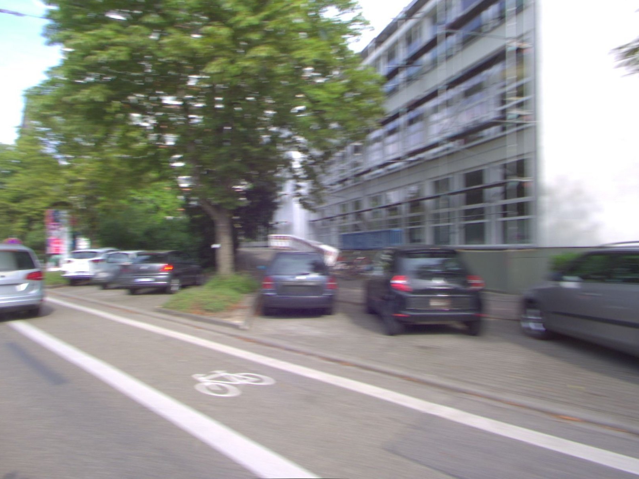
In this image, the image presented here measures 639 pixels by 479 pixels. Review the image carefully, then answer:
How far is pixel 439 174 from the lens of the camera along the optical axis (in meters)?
16.8

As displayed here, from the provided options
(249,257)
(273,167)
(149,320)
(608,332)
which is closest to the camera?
(608,332)

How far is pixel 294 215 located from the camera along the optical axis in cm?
2908

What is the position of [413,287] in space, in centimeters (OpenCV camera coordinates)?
(155, 77, 658)

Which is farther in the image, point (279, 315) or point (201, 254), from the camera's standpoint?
point (201, 254)

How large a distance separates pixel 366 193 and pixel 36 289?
56.5 feet

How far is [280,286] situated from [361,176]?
50.8 feet

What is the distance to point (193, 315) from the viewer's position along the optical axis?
8.22 metres

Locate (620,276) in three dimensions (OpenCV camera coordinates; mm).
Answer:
(3799, 450, 5166)

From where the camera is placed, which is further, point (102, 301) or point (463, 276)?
point (102, 301)

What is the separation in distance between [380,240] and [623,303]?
13344mm

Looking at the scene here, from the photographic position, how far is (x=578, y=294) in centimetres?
568

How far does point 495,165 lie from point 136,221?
2380cm

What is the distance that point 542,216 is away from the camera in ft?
40.8

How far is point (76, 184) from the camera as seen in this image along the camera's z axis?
19583 millimetres

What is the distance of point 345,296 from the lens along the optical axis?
12304 millimetres

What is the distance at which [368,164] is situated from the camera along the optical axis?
22.5 m

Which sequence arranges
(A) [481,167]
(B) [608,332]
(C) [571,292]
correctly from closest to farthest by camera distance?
(B) [608,332] → (C) [571,292] → (A) [481,167]

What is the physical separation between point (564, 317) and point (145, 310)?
8.70m

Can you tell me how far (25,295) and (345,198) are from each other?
1913 centimetres

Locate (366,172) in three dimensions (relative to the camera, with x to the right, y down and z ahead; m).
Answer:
(2.56, -3.55, 21.81)

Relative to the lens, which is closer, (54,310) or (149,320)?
(149,320)

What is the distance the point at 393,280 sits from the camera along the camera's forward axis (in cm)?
685
